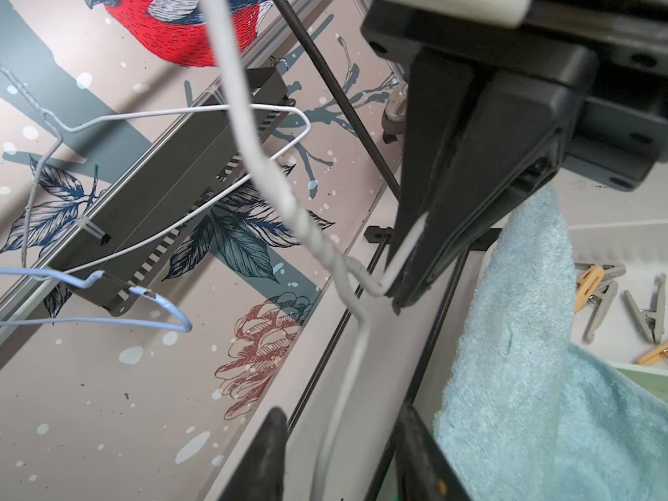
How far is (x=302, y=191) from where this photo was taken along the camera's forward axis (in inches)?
29.67

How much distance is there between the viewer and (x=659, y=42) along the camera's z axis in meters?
0.073

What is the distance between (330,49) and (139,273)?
625 millimetres

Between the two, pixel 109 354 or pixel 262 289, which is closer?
pixel 109 354

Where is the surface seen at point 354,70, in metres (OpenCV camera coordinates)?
(0.051, -0.421, 0.806)

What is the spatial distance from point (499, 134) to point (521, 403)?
0.480 feet

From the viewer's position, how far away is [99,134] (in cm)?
51.9

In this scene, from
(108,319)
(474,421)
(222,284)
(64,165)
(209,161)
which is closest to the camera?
(474,421)

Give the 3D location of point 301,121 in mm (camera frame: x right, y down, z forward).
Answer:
(-72, -272, 734)

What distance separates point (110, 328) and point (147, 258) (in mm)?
210

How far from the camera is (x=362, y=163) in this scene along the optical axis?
848 millimetres

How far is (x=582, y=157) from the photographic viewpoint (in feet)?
0.376

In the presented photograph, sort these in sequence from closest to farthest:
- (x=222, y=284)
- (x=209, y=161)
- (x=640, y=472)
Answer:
1. (x=640, y=472)
2. (x=209, y=161)
3. (x=222, y=284)

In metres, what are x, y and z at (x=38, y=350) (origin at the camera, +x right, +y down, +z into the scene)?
(-0.426, 0.134, 0.499)

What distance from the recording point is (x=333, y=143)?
31.23 inches

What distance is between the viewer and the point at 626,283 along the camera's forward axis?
0.393 meters

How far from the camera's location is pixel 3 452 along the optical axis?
19.12 inches

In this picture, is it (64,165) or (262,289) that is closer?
(64,165)

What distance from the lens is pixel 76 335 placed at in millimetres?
525

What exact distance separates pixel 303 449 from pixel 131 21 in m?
0.701

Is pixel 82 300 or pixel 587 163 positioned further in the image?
pixel 82 300

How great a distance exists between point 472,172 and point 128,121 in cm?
60.8

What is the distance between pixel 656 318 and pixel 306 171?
2.028ft
